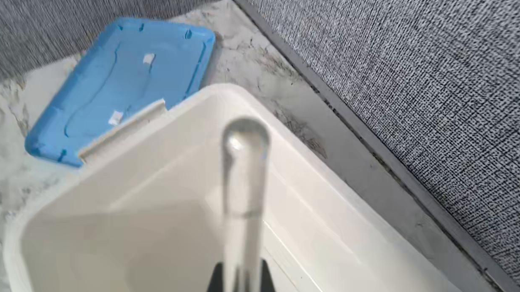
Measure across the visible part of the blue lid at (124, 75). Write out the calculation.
True span ≈ 36.8 cm
Edge pixels: (25, 141), (199, 27)
Span in the image = √((199 - 25)² + (141 - 27)²) = 208 px
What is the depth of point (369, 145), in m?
0.46
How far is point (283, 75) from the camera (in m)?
0.53
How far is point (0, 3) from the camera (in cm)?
53.0
